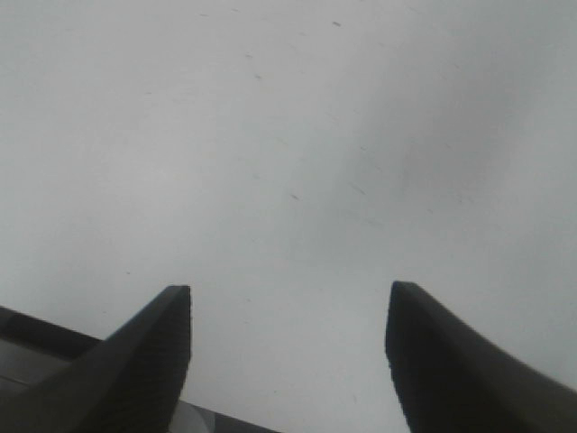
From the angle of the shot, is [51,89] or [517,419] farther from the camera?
[51,89]

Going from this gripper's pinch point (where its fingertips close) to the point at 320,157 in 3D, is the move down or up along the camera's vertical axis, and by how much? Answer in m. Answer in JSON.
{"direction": "up", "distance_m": 0.059}

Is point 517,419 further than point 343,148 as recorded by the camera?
No

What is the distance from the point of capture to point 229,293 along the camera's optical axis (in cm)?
30.6

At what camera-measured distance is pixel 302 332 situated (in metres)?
0.309

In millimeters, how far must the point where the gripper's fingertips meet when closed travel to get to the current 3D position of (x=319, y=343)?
203

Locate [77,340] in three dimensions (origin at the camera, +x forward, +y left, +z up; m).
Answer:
(0.313, 0.145, -0.097)

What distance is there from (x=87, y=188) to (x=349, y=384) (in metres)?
0.220

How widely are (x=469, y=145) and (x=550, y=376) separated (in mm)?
172

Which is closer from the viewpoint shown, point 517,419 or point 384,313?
point 517,419

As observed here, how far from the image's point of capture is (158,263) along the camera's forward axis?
302 mm

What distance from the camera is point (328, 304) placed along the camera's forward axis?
1.007ft

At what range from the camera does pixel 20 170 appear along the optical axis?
0.293 metres

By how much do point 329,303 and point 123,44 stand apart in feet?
0.697

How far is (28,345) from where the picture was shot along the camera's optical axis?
313 millimetres

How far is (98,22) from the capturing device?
0.279 m

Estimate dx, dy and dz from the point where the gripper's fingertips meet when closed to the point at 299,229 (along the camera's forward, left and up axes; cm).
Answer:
(17.9, -0.7, 1.2)

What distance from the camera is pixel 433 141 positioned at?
292 millimetres

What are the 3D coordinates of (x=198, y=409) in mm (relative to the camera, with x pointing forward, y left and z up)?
(319, 63, -146)

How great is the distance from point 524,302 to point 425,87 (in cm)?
16.0

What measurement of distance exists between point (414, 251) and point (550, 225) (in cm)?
9.0

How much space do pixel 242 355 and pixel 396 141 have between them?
0.178 m

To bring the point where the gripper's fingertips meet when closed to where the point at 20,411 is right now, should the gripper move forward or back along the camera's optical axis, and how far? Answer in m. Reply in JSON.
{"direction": "back", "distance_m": 0.056}

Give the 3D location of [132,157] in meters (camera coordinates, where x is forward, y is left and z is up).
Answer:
(0.291, 0.100, 0.027)

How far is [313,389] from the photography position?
0.315 metres
